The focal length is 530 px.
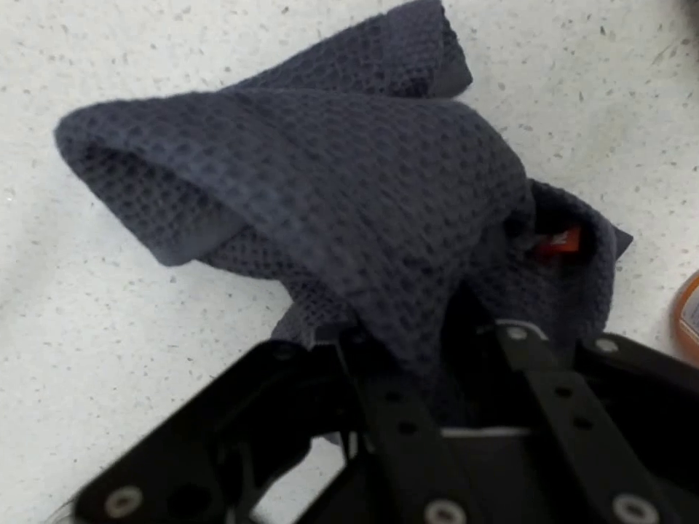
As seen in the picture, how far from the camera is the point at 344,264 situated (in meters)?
0.116

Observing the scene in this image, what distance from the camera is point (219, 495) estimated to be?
8.1 centimetres

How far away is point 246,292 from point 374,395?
154 millimetres

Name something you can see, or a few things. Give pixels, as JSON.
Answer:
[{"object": "charcoal waffle-weave cloth", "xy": [325, 182]}]

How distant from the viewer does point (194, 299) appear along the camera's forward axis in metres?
0.242

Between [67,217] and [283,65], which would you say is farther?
[67,217]

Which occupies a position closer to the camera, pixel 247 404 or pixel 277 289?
pixel 247 404

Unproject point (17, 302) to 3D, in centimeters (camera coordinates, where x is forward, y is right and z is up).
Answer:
(24.2, -15.7, -1.9)

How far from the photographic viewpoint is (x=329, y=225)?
0.115m

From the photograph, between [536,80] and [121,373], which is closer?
[536,80]

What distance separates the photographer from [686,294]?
24.0 centimetres

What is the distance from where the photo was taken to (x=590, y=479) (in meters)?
0.077

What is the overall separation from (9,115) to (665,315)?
29.3cm

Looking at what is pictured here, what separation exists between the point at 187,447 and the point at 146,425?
0.692 feet

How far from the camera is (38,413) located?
0.272 metres

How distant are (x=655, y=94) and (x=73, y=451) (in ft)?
1.062

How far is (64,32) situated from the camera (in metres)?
0.190

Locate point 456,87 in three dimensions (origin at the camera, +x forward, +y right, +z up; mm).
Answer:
(197, 39, 64)
